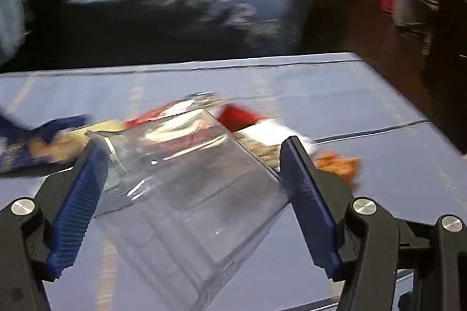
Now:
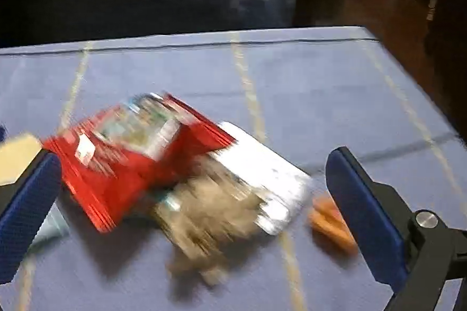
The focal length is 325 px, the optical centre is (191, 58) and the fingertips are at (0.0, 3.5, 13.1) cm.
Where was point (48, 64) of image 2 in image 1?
[108, 81]
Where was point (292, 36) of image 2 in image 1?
[295, 60]
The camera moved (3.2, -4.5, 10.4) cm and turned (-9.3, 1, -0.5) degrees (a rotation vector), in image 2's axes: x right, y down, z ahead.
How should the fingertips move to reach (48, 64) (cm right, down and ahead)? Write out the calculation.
Match in image 1: (108, 81)
Lens distortion: too large to triangulate
Depth by eye ≈ 31.3 cm
Right of the camera ≈ -14.8 cm
Down from the camera ≈ 0.7 cm
Offset = (right, down, depth) − fingertips = (-14.8, 0.7, 31.3) − (0.0, 3.5, 13.1) = (-14.8, -2.8, 18.2) cm
Would closing now pinch that exact spot? no
